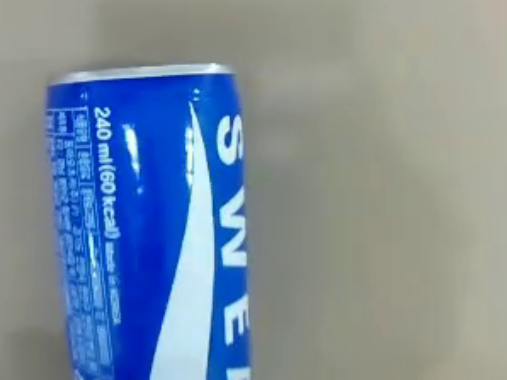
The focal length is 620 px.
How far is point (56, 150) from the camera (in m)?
0.145
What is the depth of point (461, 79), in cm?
18.9
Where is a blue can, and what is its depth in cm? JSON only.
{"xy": [145, 140], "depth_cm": 13.7}
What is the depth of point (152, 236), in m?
0.143
